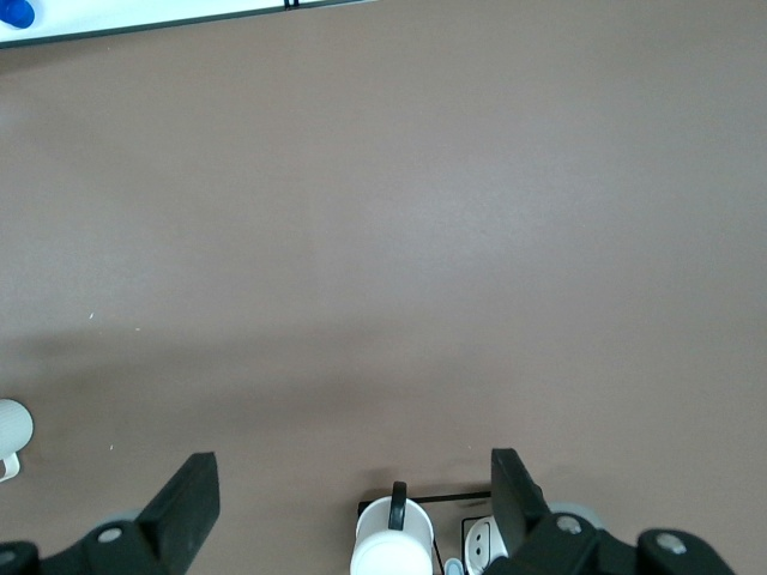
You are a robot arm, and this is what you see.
teleop check: sideways distance from claw to the cup located at x=396, y=532?
right 2.4 cm
In gripper-forward terms, how far away is the cup located at x=396, y=532 from the tips?
about 30.9 cm
